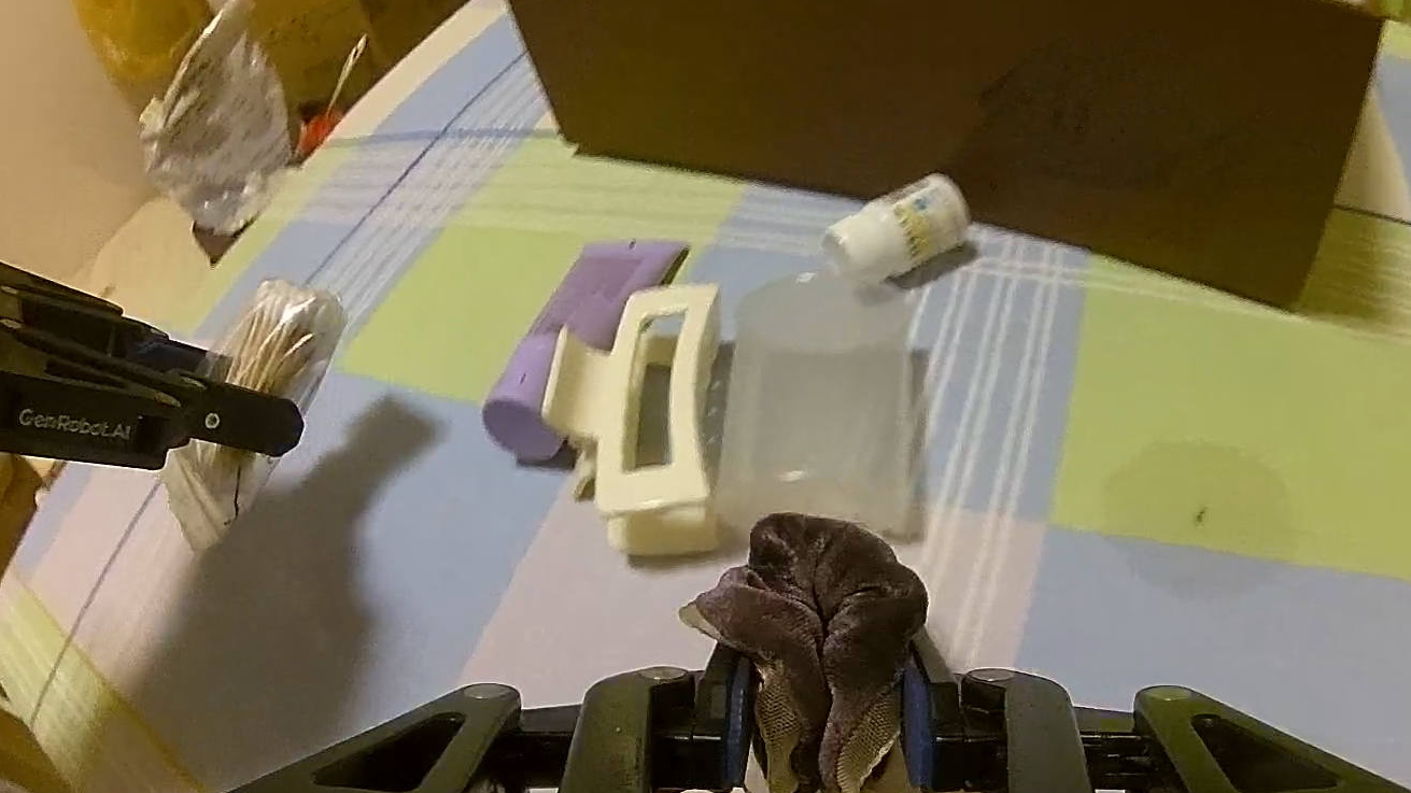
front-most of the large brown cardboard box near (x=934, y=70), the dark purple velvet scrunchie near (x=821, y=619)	dark purple velvet scrunchie
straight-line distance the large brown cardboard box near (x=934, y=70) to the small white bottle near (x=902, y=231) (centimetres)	5.6
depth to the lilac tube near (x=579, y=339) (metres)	0.232
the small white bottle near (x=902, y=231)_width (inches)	1.1
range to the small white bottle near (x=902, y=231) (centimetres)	26.2
